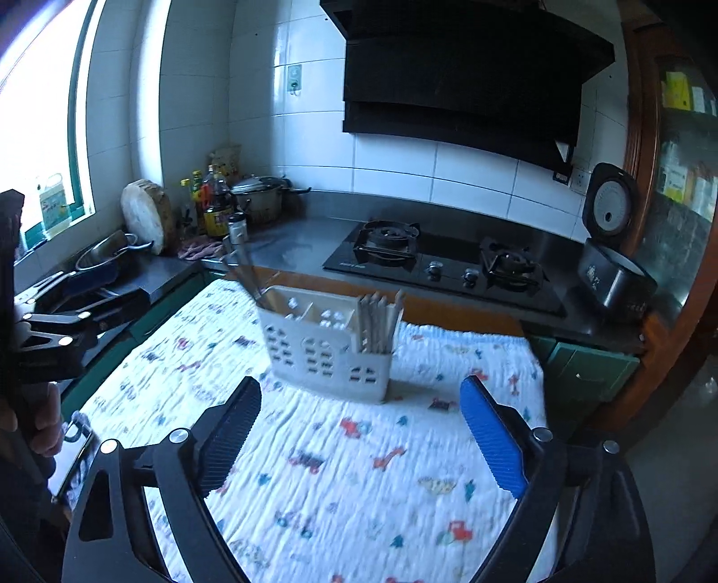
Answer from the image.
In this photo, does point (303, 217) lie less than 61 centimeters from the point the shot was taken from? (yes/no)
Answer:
no
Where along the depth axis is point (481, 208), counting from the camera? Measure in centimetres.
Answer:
Roughly 98.9 centimeters.
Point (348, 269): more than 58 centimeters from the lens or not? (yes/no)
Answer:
yes
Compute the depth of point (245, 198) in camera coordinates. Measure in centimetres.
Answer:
Close to 99.1 centimeters.
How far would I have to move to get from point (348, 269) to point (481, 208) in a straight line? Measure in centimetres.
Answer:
About 63.8 centimeters, straight-line.
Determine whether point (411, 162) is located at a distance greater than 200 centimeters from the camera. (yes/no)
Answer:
no
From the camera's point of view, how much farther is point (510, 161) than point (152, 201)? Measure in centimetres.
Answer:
Looks like 16.9 centimeters.
